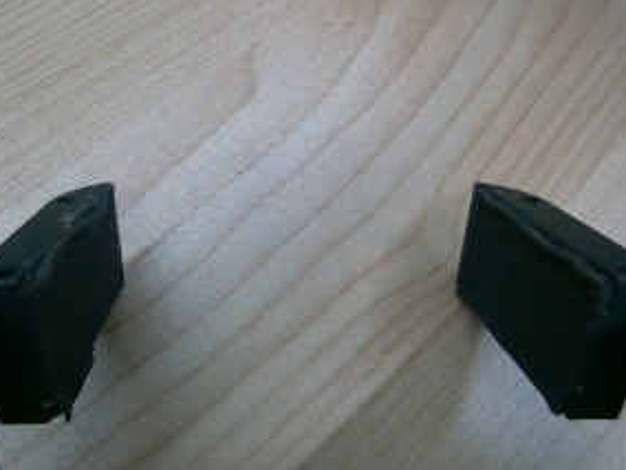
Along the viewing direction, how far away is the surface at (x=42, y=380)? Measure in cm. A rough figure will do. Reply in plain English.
From the lens, the surface at (x=42, y=380) is about 6 centimetres away.
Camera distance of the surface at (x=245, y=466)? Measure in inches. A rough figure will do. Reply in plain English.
Seen from the camera, the surface at (x=245, y=466) lies at a depth of 3 inches.
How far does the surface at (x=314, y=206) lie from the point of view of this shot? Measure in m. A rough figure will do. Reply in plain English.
The distance between the lens and the surface at (x=314, y=206) is 0.11 metres.
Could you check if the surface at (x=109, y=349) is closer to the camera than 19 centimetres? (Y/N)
Y
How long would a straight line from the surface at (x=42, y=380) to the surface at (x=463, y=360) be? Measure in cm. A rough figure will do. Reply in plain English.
Taking depth into account, the surface at (x=42, y=380) and the surface at (x=463, y=360) are 8 centimetres apart.
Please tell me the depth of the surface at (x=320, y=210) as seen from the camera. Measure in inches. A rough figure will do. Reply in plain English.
The estimated depth of the surface at (x=320, y=210) from the camera is 4 inches.
